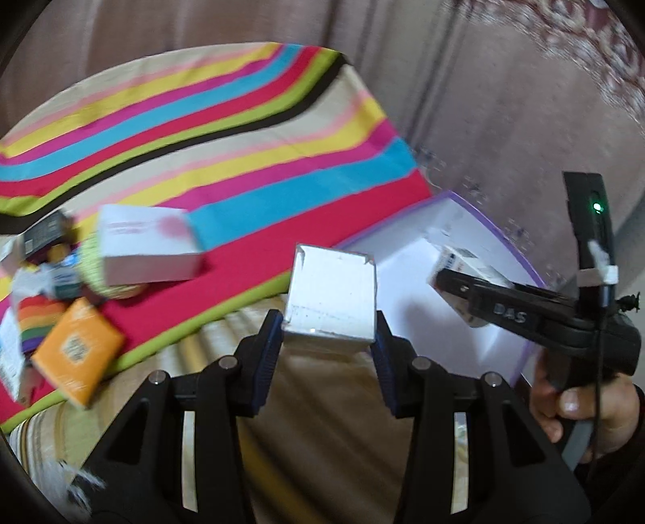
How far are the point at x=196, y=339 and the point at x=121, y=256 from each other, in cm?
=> The actual distance between the point at x=196, y=339 and the point at x=121, y=256 is close to 8.8cm.
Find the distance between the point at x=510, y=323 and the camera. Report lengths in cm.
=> In camera coordinates, the point at x=510, y=323 has a depth of 10.2cm.
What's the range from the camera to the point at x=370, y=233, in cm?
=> The camera sees the point at x=370, y=233 at a depth of 29.7cm.
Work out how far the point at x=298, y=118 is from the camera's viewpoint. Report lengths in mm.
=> The distance from the camera to the point at x=298, y=118 is 439mm.
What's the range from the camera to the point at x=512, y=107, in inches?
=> Looking through the camera, the point at x=512, y=107 is about 22.8in away.
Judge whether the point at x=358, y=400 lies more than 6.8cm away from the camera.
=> yes
